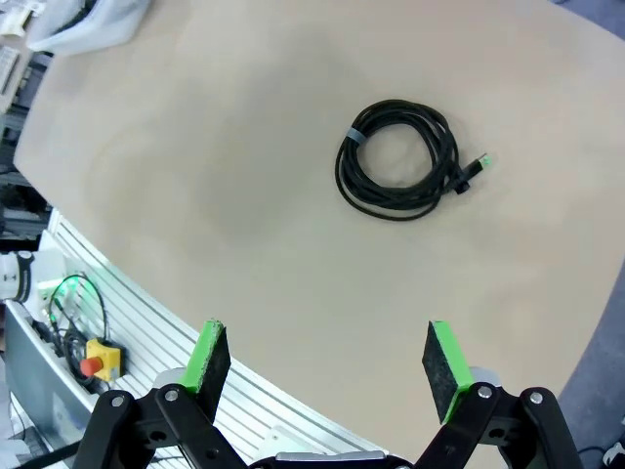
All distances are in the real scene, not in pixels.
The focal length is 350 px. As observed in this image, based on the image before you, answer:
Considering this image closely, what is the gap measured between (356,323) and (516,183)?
234 mm

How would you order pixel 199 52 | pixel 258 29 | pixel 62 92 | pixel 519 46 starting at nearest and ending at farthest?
pixel 519 46 < pixel 258 29 < pixel 199 52 < pixel 62 92

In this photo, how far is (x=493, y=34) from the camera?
1.115 ft

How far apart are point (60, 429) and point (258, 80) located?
105.3 cm

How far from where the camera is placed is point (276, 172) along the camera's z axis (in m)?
0.420

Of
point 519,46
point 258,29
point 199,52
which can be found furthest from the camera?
point 199,52

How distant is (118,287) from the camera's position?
2.312ft

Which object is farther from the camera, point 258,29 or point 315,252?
point 258,29

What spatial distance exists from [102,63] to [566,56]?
2.605ft

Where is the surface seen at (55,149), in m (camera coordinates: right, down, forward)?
(-0.557, -0.200, 0.598)

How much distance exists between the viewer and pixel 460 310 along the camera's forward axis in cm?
34.8

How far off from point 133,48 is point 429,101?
1.763 feet

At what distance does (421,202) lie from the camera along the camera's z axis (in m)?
0.351

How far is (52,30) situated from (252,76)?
625 millimetres

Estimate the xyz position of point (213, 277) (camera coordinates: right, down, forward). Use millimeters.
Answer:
(-130, 47, 443)

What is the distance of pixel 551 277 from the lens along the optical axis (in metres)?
0.317

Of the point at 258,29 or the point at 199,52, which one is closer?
the point at 258,29

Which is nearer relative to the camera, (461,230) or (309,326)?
(461,230)

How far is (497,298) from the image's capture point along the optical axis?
13.21 inches

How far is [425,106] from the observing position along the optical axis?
13.48 inches

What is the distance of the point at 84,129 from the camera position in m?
0.561

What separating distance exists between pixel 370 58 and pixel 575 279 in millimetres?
351

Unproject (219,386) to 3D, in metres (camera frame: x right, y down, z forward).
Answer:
(-0.035, 0.053, 0.119)
